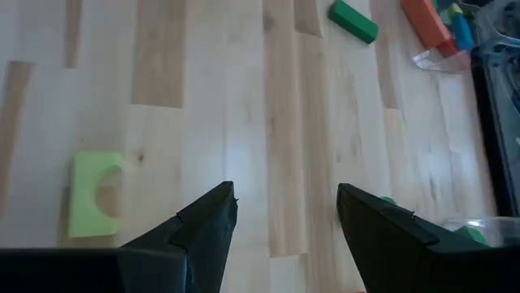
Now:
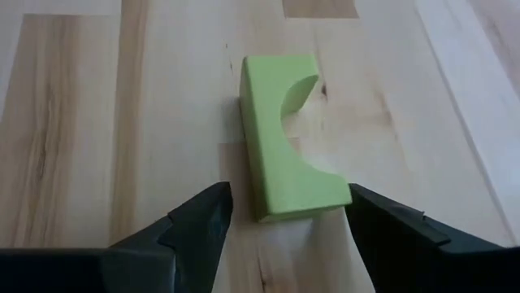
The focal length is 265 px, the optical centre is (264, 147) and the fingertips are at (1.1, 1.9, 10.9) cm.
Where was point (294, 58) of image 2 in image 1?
[106, 155]
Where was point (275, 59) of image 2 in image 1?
[94, 155]
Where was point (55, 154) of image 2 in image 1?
out of view
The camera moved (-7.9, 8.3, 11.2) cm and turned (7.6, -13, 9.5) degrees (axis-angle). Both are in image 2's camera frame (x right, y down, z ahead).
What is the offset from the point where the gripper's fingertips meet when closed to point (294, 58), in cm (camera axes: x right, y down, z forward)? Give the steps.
Same point in image 1: (106, 155)
Lens distortion: small
Corrected for the turn = (106, 155) rotated by (-7.6, 13, -9.5) degrees = (183, 207)
Shift in y = 207 - 58 = 149 px
Pixels from centre = 207 - 147 = 60 px
Depth = (focal length · move down - pixels from centre · move ahead) / shift = (265 · 8.3 - 60 · 11.2) / 149 = (2199.5 - 672) / 149 = 1527.5 / 149 = 10.3 cm
Right of the camera = (x - centre x) · depth / focal length = (294 - 264) · 10.3 / 265 = 1.2 cm
Down from the camera = (y - centre y) · depth / focal length = (58 - 147) · 10.3 / 265 = -3.5 cm
From the fingertips = (right, down, depth) - fingertips = (1.2, -3.5, 10.3) - (1.1, 1.9, 10.9) = (0.1, -5.4, -0.6) cm
Between the fingers? no
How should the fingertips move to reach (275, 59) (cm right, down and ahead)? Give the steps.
Same point in image 1: (94, 155)
Lens distortion: small
Corrected for the turn = (94, 155) rotated by (-7.6, 13, -9.5) degrees = (173, 209)
Shift in y = 209 - 59 = 150 px
Pixels from centre = 209 - 147 = 62 px
Depth = (focal length · move down - pixels from centre · move ahead) / shift = (265 · 8.3 - 62 · 11.2) / 150 = (2199.5 - 694.4) / 150 = 1505.1 / 150 = 10.0 cm
Right of the camera = (x - centre x) · depth / focal length = (275 - 264) · 10.0 / 265 = 0.4 cm
Down from the camera = (y - centre y) · depth / focal length = (59 - 147) · 10.0 / 265 = -3.3 cm
From the fingertips = (right, down, depth) - fingertips = (0.4, -3.3, 10.0) - (1.1, 1.9, 10.9) = (-0.7, -5.2, -0.9) cm
Between the fingers? no
